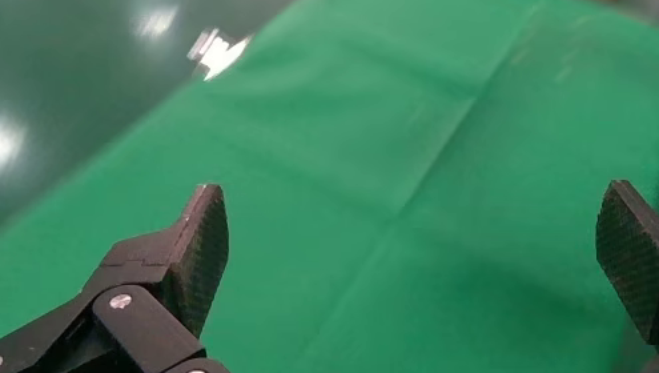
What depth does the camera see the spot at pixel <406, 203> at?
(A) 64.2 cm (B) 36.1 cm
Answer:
A
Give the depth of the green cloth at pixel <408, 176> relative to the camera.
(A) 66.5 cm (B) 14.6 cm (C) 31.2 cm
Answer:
A
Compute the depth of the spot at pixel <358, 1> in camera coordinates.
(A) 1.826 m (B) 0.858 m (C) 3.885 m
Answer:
B
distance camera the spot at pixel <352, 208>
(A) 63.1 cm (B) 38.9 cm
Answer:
A
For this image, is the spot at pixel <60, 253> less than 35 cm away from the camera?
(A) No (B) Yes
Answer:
A
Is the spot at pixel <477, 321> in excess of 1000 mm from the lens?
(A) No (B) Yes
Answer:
A
